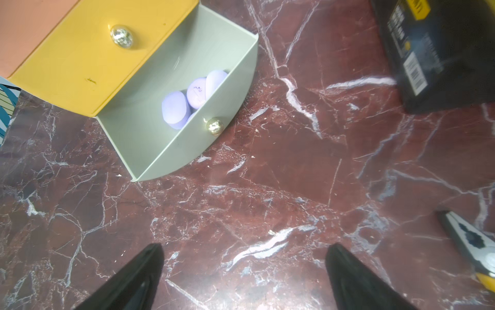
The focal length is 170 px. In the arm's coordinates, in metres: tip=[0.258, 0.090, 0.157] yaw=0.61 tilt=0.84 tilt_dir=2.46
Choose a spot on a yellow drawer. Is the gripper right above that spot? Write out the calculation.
Yellow drawer: pixel (88, 59)
Spot straight below the gripper: (276, 232)
Gap right in the picture ~ -0.186 m
Gap up in the picture ~ 0.174 m
Picture right, in the arm's axes = (cos(yaw), sin(yaw)) = (cos(0.61), sin(0.61)) = (0.820, 0.573)
Picture up, in the arm's axes = (-sin(yaw), cos(yaw)) = (-0.573, 0.820)
Move = gap right * picture right + gap up * picture up = -0.186 * (0.820, 0.573) + 0.174 * (-0.573, 0.820) = (-0.252, 0.036) m
Goal = tip + move = (0.258, 0.090) + (-0.252, 0.036) = (0.006, 0.126) m
Distance to move = sqrt((-0.252)**2 + 0.036**2) = 0.255 m
Lined up (within 0.02 m)? 0.255 >= 0.02, so no
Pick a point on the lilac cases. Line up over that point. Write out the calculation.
Lilac cases: pixel (177, 107)
Spot straight below the gripper: (276, 232)
Gap right in the picture ~ -0.139 m
Gap up in the picture ~ 0.166 m
Picture right, in the arm's axes = (cos(yaw), sin(yaw)) = (cos(0.61), sin(0.61)) = (0.820, 0.573)
Picture up, in the arm's axes = (-sin(yaw), cos(yaw)) = (-0.573, 0.820)
Move = gap right * picture right + gap up * picture up = -0.139 * (0.820, 0.573) + 0.166 * (-0.573, 0.820) = (-0.209, 0.056) m
Goal = tip + move = (0.258, 0.090) + (-0.209, 0.056) = (0.049, 0.146) m
Distance to move = sqrt((-0.209)**2 + 0.056**2) = 0.216 m
Lined up to begin with (within 0.02 m)? 0.216 >= 0.02, so no
